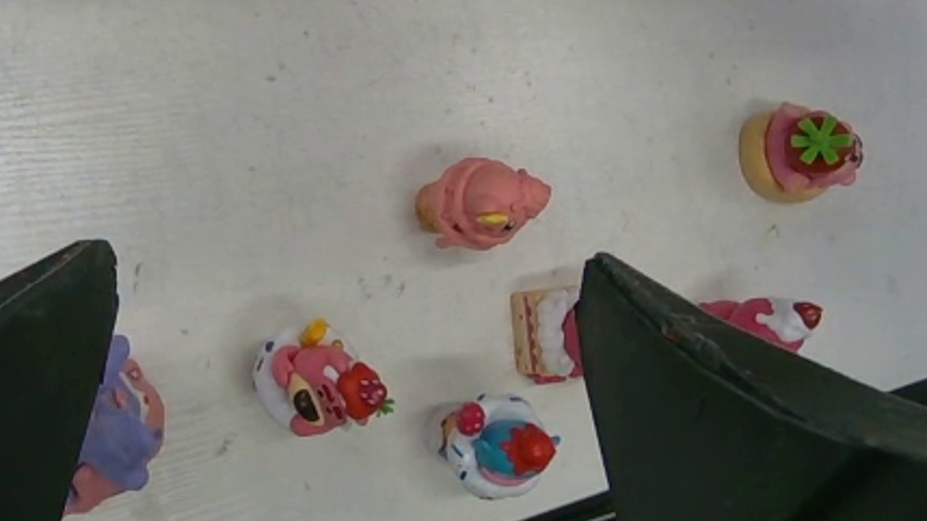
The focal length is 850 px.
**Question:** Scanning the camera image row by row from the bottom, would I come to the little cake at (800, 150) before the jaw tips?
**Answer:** No

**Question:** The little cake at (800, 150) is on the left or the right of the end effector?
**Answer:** Right

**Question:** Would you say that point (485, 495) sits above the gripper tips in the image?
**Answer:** No

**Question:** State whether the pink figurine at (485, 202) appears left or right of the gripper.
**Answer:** Right

